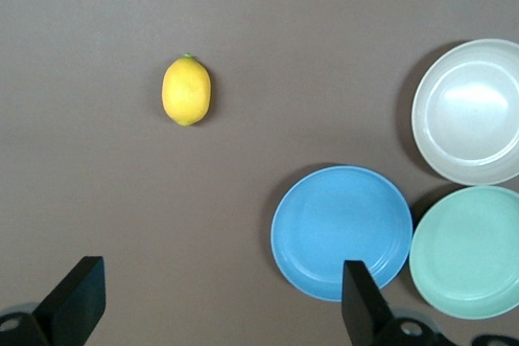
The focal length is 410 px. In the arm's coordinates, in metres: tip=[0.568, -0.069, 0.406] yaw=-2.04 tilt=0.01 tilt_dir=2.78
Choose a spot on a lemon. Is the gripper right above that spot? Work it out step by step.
Lemon: pixel (187, 86)
Going straight down, the gripper lands at: (242, 143)
Error right in the image ≈ -0.066 m
Error up in the image ≈ 0.082 m
Image right, in the arm's axes = (cos(yaw), sin(yaw)) = (cos(-2.04), sin(-2.04)) = (-0.452, -0.892)
Image up, in the arm's axes = (-sin(yaw), cos(yaw)) = (0.892, -0.452)
Move = error right × image right + error up × image up = -0.066 × (-0.452, -0.892) + 0.082 × (0.892, -0.452) = (0.103, 0.022) m
Target = tip + move = (0.568, -0.069) + (0.103, 0.022) = (0.671, -0.047) m
Distance to move = √(0.103² + 0.022²) = 0.105 m
Lined up (within 0.02 m)? 0.105 ≥ 0.02, so no
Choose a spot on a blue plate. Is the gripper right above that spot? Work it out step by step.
Blue plate: pixel (343, 213)
Going straight down, the gripper lands at: (242, 143)
Error right in the image ≈ 0.141 m
Error up in the image ≈ -0.103 m
Image right, in the arm's axes = (cos(yaw), sin(yaw)) = (cos(-2.04), sin(-2.04)) = (-0.452, -0.892)
Image up, in the arm's axes = (-sin(yaw), cos(yaw)) = (0.892, -0.452)
Move = error right × image right + error up × image up = 0.141 × (-0.452, -0.892) + (-0.103) × (0.892, -0.452) = (-0.156, -0.079) m
Target = tip + move = (0.568, -0.069) + (-0.156, -0.079) = (0.412, -0.148) m
Distance to move = √((-0.156)² + (-0.079)²) = 0.175 m
Lined up (within 0.02 m)? 0.175 ≥ 0.02, so no
